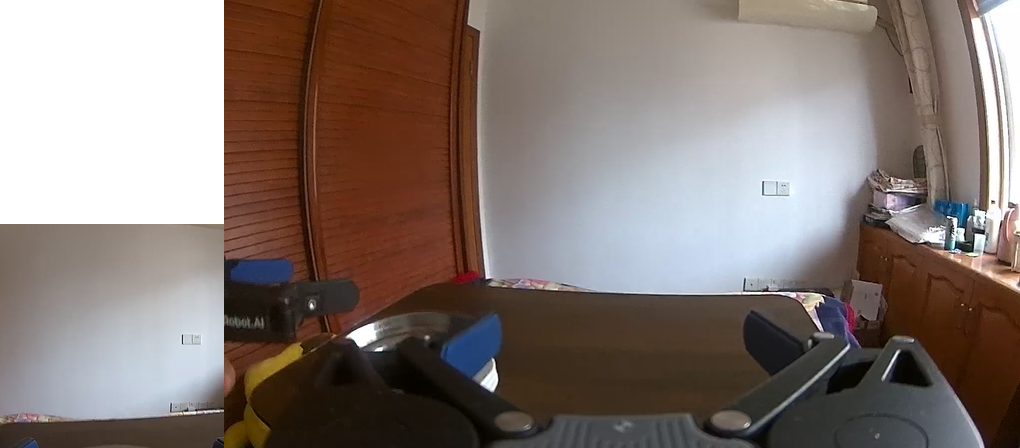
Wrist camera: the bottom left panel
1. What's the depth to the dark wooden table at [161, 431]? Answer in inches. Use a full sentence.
The estimated depth of the dark wooden table at [161, 431] from the camera is 19 inches.
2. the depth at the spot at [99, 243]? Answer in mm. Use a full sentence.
Relative to the camera, the spot at [99, 243] sits at a depth of 2124 millimeters.
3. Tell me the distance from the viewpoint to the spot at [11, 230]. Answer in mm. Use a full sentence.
Relative to the camera, the spot at [11, 230] sits at a depth of 2119 millimeters.
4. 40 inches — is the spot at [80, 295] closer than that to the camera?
Nope
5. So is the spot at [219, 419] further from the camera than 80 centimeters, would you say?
Nope
